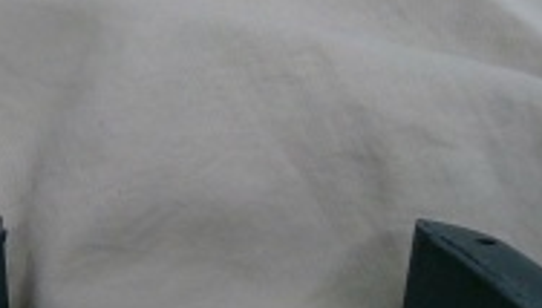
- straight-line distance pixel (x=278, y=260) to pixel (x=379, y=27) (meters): 0.071
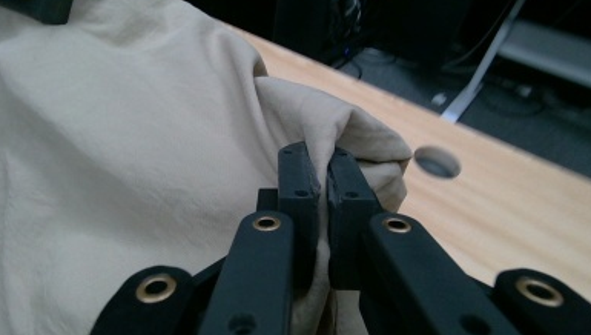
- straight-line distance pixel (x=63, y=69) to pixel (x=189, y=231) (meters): 0.116
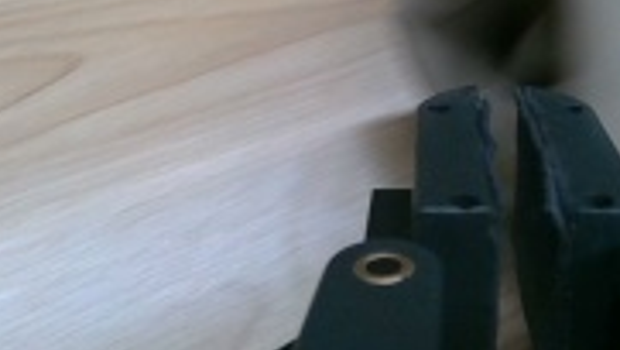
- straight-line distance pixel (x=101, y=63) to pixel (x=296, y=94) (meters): 0.043
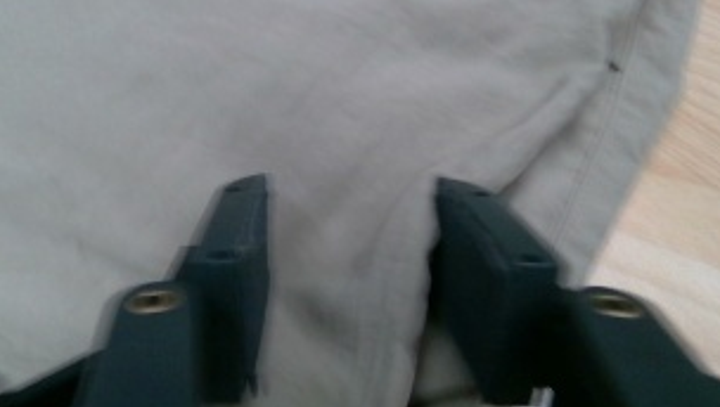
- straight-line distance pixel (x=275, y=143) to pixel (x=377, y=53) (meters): 0.040
